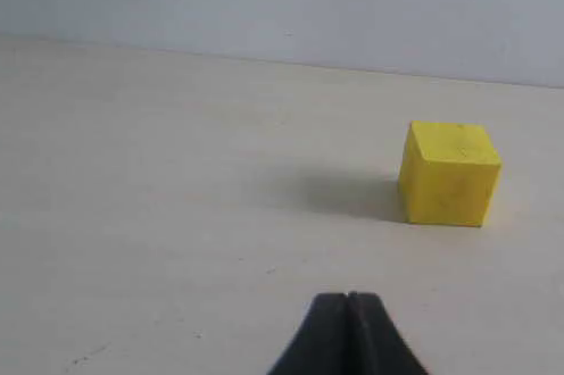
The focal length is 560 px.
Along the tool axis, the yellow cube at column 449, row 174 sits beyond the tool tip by 27.7 cm.
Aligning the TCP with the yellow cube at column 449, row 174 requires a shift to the right.
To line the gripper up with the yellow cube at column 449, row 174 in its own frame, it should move 7.3 cm right and 6.1 cm down.
